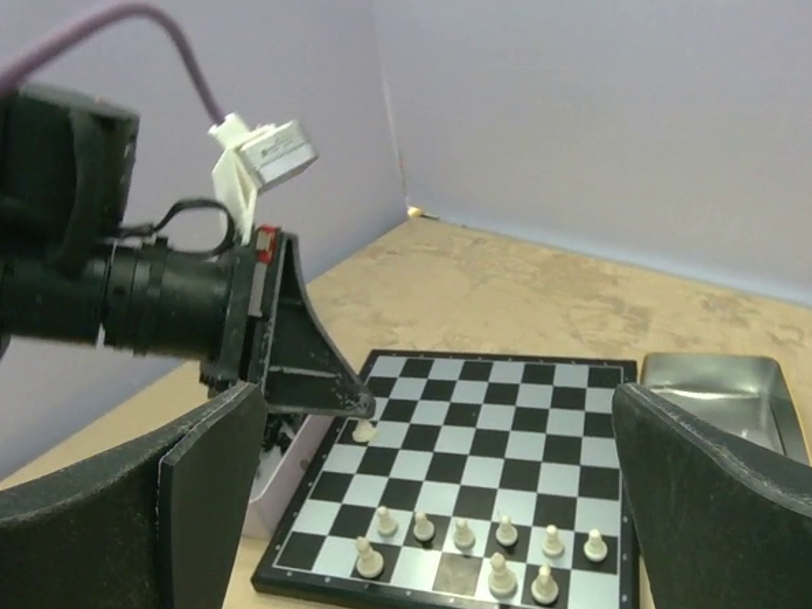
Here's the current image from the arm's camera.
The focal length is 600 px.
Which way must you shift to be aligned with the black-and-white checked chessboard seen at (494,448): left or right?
From what I can see, right.

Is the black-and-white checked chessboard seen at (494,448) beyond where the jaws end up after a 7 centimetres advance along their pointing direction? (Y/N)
Y

